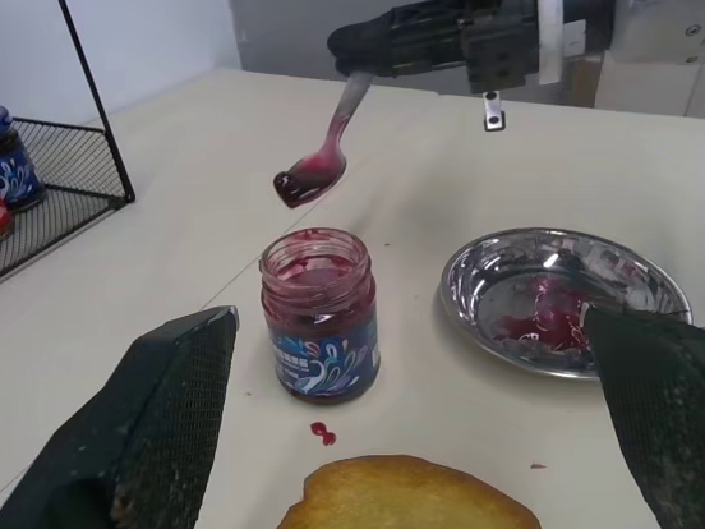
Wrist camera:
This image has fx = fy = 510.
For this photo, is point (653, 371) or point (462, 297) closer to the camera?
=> point (653, 371)
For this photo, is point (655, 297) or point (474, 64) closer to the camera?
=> point (474, 64)
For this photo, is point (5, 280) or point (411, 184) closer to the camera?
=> point (5, 280)
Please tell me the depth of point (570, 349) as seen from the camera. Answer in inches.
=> roughly 11.0 in
